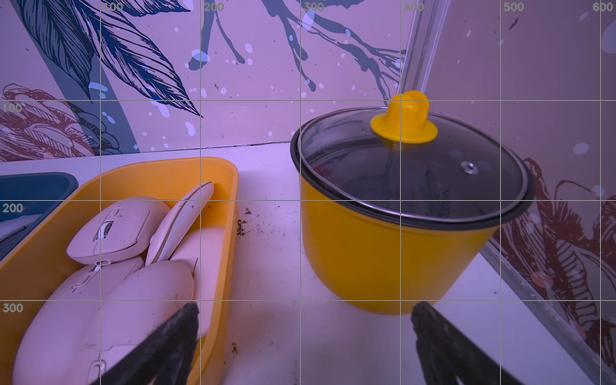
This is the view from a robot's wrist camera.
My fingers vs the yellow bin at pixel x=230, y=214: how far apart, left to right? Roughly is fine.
3in to the left
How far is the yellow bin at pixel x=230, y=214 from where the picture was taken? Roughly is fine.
approximately 8in
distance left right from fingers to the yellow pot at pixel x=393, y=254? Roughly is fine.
2in to the right
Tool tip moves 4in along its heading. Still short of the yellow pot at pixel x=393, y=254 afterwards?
no
